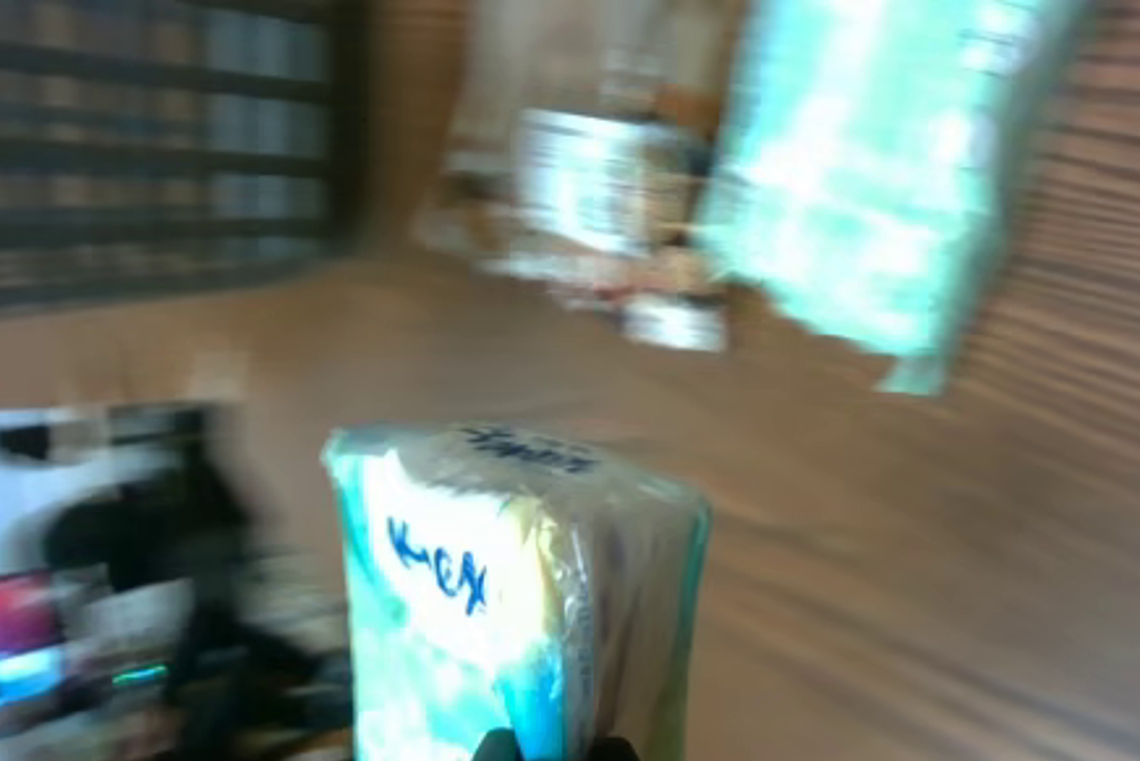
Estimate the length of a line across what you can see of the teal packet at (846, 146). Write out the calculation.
Real size: about 7.2 cm
Endpoints: (734, 107), (1013, 205)
Apparent size = sqrt((1013 - 734)^2 + (205 - 107)^2) = 296 px
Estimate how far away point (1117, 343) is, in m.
0.175
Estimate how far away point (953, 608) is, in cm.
21.4
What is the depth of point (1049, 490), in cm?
19.0
